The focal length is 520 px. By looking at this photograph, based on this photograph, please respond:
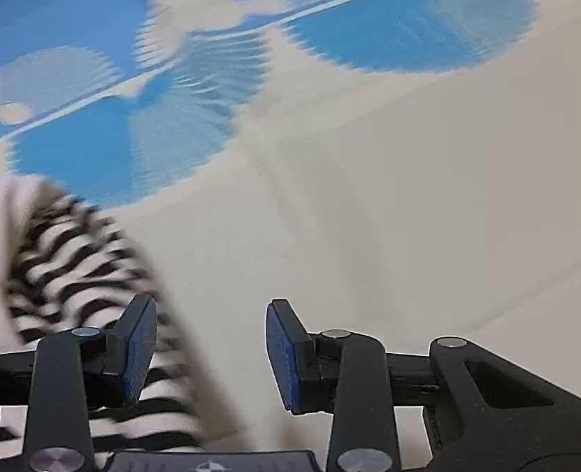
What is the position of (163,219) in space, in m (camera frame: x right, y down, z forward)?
(-0.087, -0.011, 0.354)

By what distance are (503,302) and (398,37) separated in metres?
0.258

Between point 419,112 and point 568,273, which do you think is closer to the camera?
point 568,273

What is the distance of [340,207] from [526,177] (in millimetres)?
125

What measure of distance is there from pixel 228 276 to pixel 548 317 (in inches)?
7.45

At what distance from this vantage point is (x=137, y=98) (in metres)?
0.446

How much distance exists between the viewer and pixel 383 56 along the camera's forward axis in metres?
0.414

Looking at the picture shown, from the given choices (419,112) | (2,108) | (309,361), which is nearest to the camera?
(309,361)

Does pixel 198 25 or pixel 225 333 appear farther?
pixel 198 25

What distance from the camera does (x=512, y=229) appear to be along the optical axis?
299 mm

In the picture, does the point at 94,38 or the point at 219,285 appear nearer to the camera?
the point at 219,285

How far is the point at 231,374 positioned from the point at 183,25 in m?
0.376

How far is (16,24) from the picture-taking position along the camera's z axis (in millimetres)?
615

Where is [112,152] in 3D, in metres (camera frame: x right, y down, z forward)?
(-0.145, -0.068, 0.407)

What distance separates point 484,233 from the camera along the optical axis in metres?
0.302

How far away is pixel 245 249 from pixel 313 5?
285 millimetres

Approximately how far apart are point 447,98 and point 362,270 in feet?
0.524

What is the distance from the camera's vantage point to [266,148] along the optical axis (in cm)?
37.5

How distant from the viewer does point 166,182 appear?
37.5 centimetres

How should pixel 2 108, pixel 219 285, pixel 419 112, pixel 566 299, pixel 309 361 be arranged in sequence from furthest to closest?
pixel 2 108, pixel 419 112, pixel 219 285, pixel 566 299, pixel 309 361

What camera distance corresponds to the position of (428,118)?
36.4 centimetres

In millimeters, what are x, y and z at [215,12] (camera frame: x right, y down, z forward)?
(-74, -230, 504)

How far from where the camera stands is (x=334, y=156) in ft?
1.176
